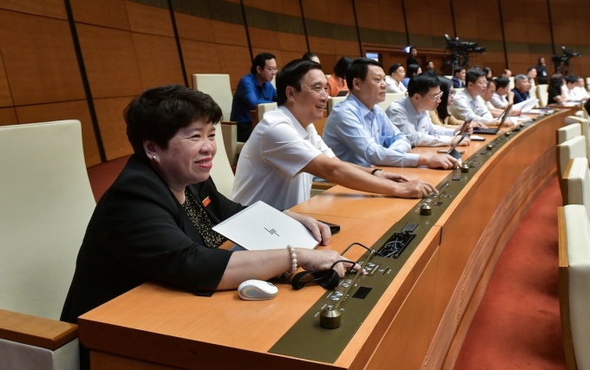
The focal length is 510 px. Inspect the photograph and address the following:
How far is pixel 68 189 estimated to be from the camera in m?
1.40

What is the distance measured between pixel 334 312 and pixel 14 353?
2.00 feet

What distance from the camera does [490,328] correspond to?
217 centimetres

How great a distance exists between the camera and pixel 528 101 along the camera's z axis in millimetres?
4957

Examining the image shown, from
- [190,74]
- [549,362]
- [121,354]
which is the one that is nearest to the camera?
[121,354]

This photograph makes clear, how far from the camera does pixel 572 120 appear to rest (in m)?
3.25

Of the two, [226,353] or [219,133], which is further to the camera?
[219,133]

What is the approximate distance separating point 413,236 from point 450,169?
105 centimetres

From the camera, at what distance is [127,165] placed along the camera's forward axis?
114 centimetres

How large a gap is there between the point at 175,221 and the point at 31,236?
0.44 meters

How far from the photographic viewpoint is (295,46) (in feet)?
27.0

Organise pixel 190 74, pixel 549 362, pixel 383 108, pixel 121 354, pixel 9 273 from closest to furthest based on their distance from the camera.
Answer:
pixel 121 354, pixel 9 273, pixel 549 362, pixel 383 108, pixel 190 74

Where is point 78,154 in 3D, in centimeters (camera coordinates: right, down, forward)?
(-61, -9, 146)

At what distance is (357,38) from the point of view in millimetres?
9844

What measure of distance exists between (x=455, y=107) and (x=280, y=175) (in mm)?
3049

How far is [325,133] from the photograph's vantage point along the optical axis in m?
2.64

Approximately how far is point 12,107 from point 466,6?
10.8 m

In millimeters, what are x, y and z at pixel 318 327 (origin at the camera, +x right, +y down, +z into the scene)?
(39, 234, 840)

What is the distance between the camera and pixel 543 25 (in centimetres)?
1254

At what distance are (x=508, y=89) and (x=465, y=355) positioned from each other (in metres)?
5.13

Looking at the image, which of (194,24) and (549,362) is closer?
(549,362)

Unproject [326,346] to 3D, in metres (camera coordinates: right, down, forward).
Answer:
(0.05, 0.24, 0.78)

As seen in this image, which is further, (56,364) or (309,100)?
(309,100)
